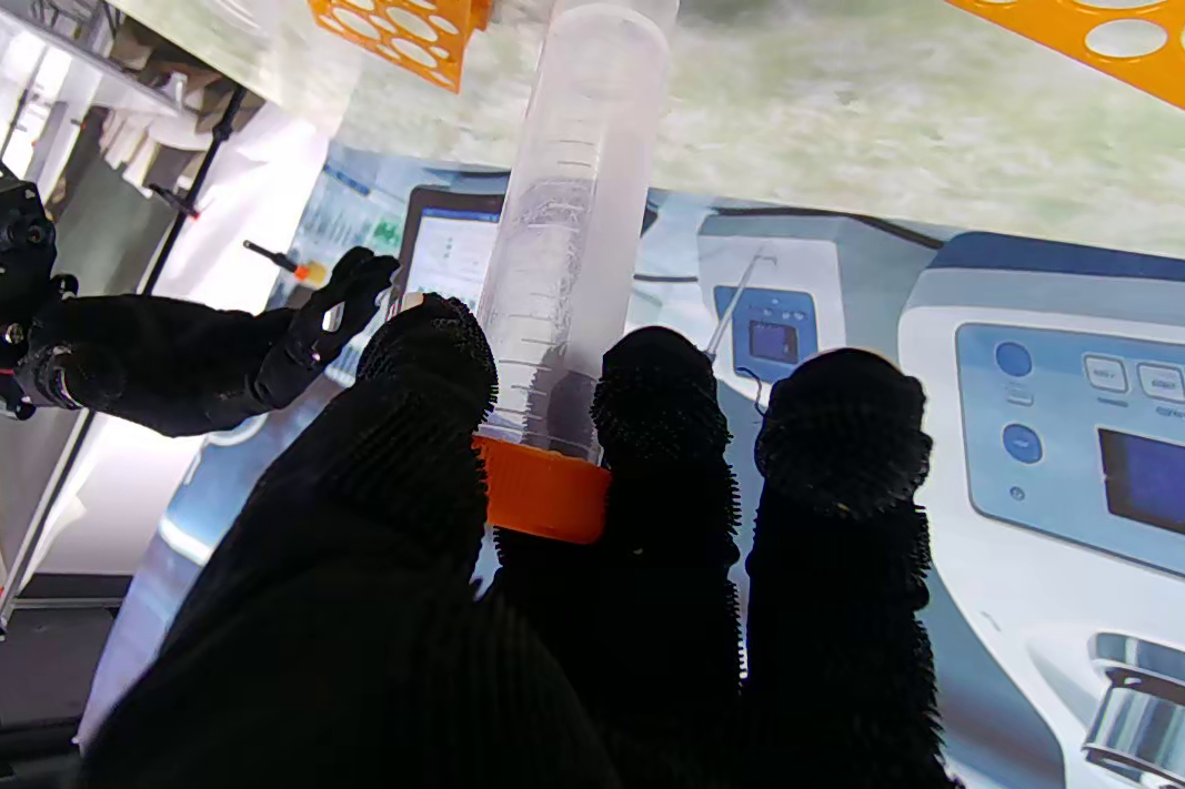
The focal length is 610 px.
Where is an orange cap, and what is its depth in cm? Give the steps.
Pixel: (545, 484)
Endpoints: (528, 532), (545, 451)
Size in the image = √((545 - 528)² + (532 - 451)²) = 83 px
Actual size ≈ 1.5 cm
Depth = focal length · actual size / size in the image = 610 · 1.5 / 83 = 11.0 cm
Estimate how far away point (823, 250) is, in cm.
60.3
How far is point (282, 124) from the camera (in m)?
1.343
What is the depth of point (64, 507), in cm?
130.7
